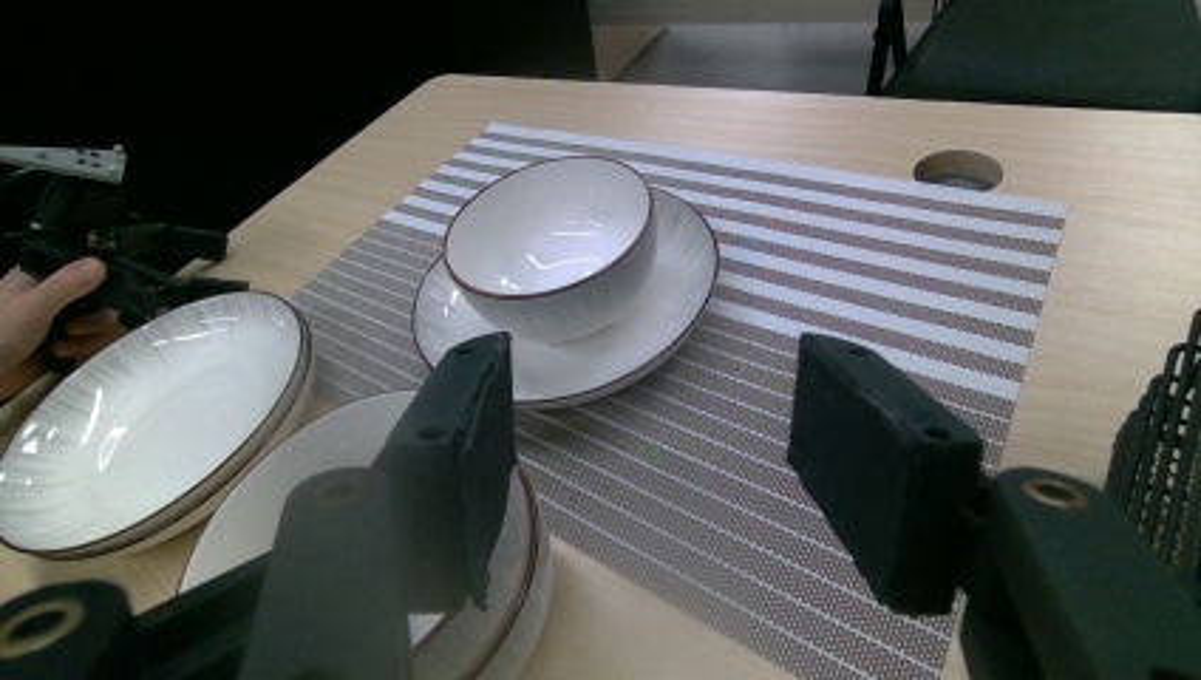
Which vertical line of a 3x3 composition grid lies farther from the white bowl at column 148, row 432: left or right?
right
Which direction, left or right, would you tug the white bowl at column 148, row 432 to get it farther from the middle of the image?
left
